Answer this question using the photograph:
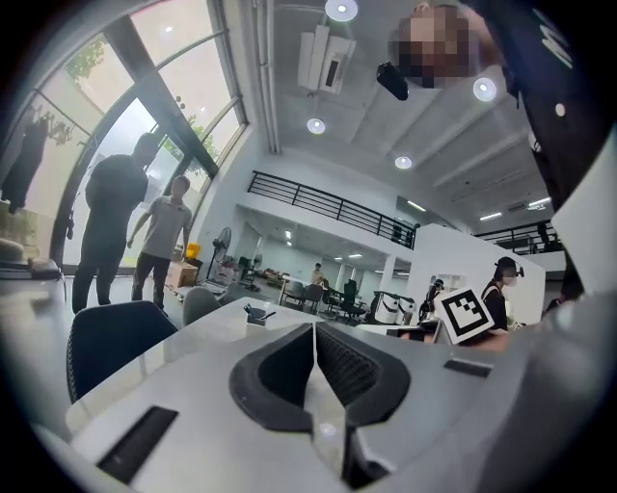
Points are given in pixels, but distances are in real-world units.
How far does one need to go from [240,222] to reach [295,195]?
2.07 meters

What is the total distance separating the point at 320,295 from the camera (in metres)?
3.24

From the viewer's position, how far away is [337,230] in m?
4.26

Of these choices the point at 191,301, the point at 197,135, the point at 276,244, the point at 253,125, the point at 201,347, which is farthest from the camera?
the point at 276,244

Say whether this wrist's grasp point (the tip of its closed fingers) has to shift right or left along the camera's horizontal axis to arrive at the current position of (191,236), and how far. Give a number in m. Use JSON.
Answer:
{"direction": "left", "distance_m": 2.629}

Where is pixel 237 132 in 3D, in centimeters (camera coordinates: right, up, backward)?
(-200.8, 321.0, -309.0)

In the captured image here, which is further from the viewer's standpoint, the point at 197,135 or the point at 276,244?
the point at 276,244

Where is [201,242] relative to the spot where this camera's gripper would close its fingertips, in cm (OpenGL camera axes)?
(-250.0, 21.2, -272.4)

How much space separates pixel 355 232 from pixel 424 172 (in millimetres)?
4063

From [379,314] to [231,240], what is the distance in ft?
15.96

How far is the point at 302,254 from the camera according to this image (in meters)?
6.81

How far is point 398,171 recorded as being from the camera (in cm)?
479.1

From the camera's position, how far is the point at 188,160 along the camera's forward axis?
196.3 centimetres

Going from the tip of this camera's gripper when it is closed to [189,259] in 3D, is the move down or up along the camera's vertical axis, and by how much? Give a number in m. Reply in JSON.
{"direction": "down", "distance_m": 0.159}

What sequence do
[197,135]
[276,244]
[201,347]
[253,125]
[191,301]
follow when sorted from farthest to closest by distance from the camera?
[276,244] > [253,125] > [197,135] > [191,301] > [201,347]

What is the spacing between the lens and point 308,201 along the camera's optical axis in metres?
4.42

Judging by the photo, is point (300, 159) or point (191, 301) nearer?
point (191, 301)

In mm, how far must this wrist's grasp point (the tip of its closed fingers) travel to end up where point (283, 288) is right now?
3318

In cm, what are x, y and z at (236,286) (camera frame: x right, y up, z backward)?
(-226.5, -114.3, -407.7)

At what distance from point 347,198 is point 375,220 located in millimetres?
1198

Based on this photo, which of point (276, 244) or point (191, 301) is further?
point (276, 244)

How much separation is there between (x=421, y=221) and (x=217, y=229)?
794.1 cm

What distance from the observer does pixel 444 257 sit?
10.197ft

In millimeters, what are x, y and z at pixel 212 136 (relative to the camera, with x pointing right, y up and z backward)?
(-2174, 2505, -2357)

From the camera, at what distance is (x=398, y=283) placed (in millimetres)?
6442

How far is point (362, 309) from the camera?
3.37 m

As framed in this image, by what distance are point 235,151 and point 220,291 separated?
3.35m
